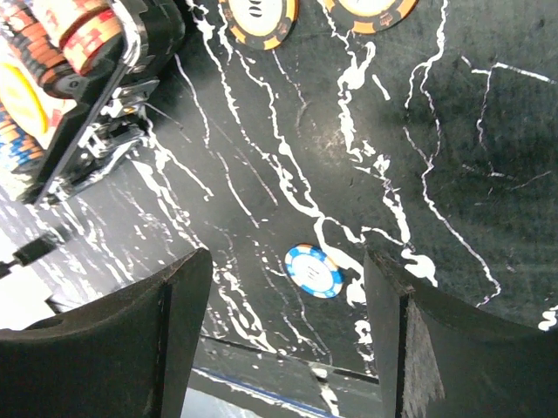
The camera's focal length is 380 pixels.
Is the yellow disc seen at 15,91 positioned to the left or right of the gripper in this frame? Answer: Left
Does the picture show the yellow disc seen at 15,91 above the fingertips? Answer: Yes
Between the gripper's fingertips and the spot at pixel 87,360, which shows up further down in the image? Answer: The spot at pixel 87,360
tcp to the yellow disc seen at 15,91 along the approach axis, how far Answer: 5.3 inches
